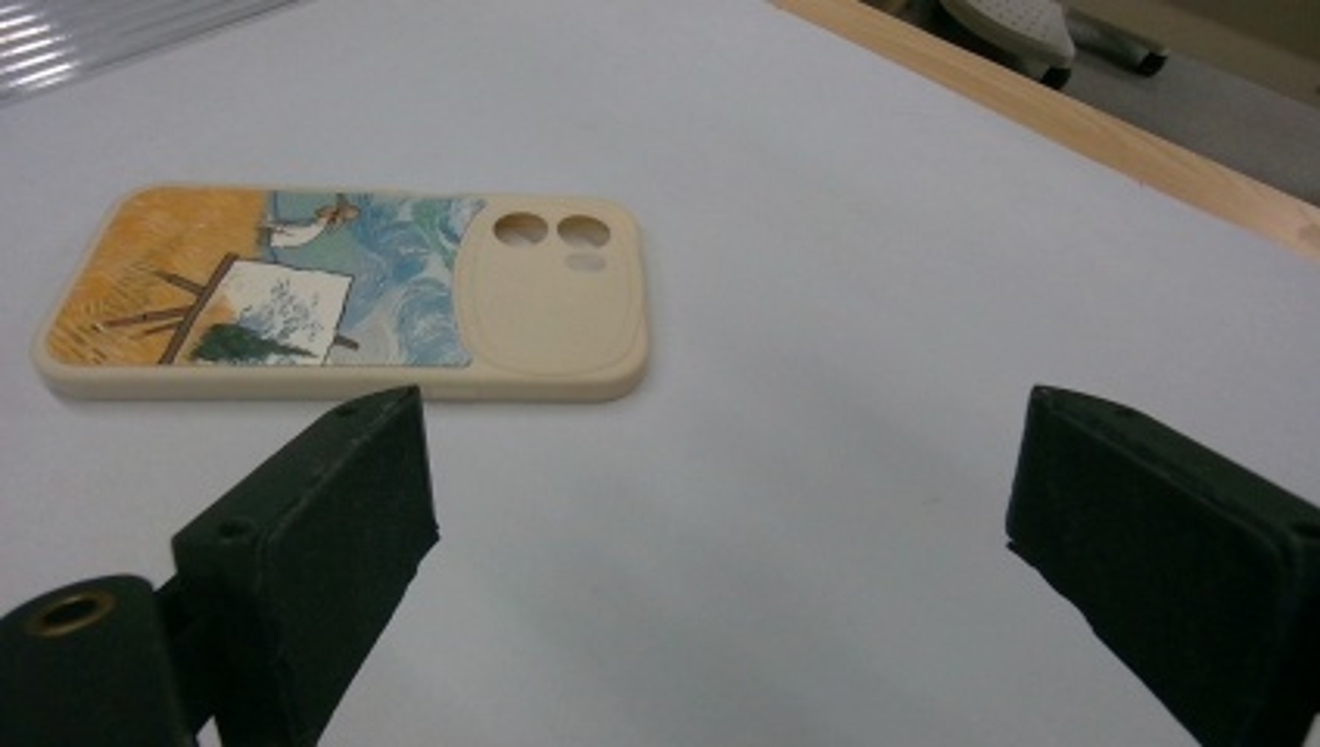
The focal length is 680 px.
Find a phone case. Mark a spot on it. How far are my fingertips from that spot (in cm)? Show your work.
Where the fingertips would meet: at (712, 412), depth: about 11.2 cm
Phone case: at (291, 294), depth: about 20.0 cm
Forward = object depth - fingertip depth = 20.0 - 11.2 = 8.8 cm
Right of the fingertips: about -11.8 cm
Down from the fingertips: about -3.0 cm
Total distance = sqrt(forward^2 + right^2 + down^2) = sqrt(8.8^2 + (-11.8)^2 + (-3.0)^2) = 15.0 cm
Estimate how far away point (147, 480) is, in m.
0.17
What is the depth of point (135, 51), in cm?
27.3
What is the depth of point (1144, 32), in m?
1.14
